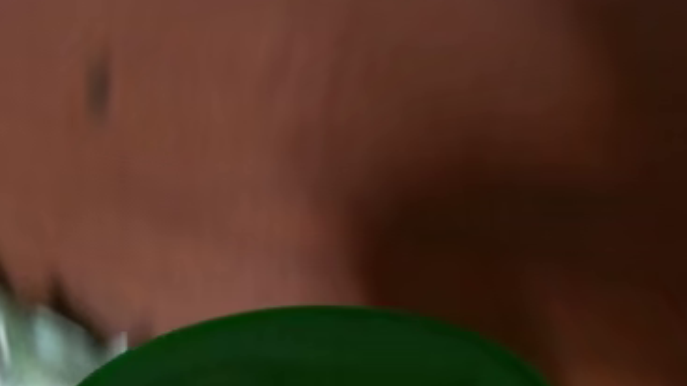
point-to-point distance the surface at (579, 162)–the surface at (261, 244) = 4 inches.
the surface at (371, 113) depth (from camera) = 8 inches.
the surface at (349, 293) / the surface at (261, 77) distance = 3 inches.
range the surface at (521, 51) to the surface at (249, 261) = 5 inches.
